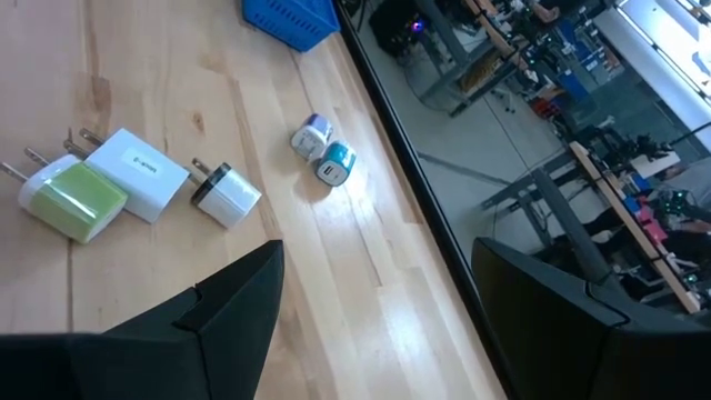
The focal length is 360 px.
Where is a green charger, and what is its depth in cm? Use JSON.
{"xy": [68, 196], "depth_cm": 17.2}
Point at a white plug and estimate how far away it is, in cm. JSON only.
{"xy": [226, 198], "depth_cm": 23.6}
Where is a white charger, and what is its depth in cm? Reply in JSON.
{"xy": [137, 167], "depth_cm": 20.8}
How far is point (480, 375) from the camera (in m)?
0.362
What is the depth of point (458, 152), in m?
3.288
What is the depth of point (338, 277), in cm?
30.3
